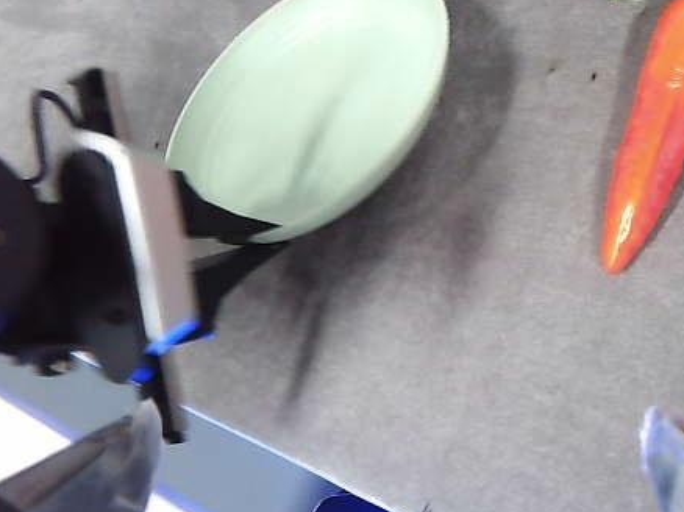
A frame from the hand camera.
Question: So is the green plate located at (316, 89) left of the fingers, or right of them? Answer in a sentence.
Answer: Relative to my fingers, the green plate located at (316, 89) is on my left.

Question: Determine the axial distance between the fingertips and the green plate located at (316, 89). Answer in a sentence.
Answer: Counting only the direction the gripper points, the green plate located at (316, 89) is ahead of the jaw tips by 34.5 centimeters.

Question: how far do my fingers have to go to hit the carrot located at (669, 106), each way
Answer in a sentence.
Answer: The fingertips will meet the carrot located at (669, 106) after a gripper-frame move of 12.3 centimeters to the right, 3.3 centimeters up and 22.3 centimeters forward.

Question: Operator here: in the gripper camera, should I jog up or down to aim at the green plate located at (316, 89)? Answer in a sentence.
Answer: In the camera picture, the vertical way to aim at the green plate located at (316, 89) is up.

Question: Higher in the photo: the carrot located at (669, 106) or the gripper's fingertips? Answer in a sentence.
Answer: The carrot located at (669, 106) is higher in the photo.

